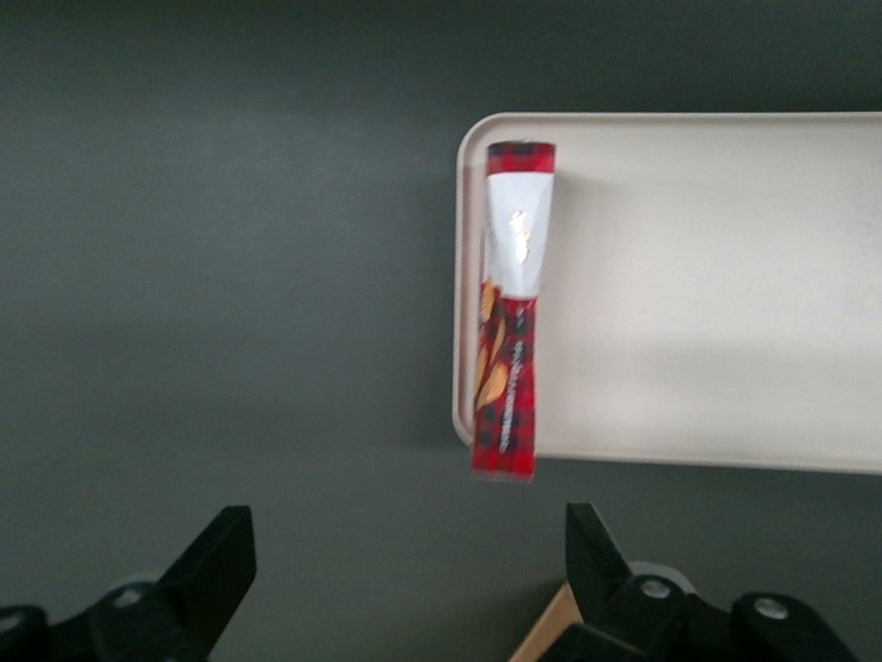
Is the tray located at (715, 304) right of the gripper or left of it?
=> right
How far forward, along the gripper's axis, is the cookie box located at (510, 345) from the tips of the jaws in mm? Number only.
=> 166
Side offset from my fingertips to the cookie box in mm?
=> right: 53
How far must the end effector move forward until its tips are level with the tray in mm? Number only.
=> 251
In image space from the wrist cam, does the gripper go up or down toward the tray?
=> up
